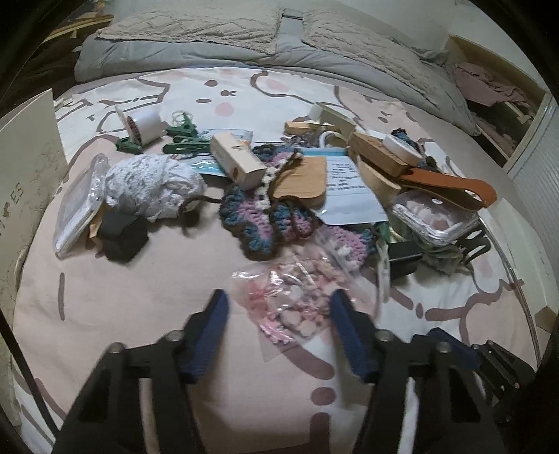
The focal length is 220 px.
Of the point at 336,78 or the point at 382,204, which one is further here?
the point at 336,78

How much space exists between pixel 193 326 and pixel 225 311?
0.093 ft

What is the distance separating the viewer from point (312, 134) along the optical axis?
228mm

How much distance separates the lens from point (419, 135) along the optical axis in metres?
0.353

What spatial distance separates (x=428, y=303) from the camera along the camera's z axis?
14.5 centimetres

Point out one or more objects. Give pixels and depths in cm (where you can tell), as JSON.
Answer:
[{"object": "white shoebox lid", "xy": [24, 182]}, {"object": "tape roll", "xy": [144, 124], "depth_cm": 17.0}, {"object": "pink-patterned bed sheet", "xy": [146, 307], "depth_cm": 10.6}, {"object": "small carton", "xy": [238, 160], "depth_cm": 14.7}]

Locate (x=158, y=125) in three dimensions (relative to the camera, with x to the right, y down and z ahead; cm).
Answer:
(-13.0, -12.5, 18.4)

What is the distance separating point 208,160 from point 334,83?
635 millimetres

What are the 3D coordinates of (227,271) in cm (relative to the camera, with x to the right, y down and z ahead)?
(-3.1, 1.9, 13.1)

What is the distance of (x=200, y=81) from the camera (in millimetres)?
307

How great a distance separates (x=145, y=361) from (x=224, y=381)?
47mm

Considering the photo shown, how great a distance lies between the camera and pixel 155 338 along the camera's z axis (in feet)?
0.319

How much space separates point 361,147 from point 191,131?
0.173 metres

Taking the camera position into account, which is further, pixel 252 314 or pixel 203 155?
pixel 203 155

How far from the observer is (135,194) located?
0.388ft

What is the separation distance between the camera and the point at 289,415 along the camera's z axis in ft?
0.282

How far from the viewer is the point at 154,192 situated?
12.3cm

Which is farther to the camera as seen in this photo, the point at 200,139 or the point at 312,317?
the point at 200,139
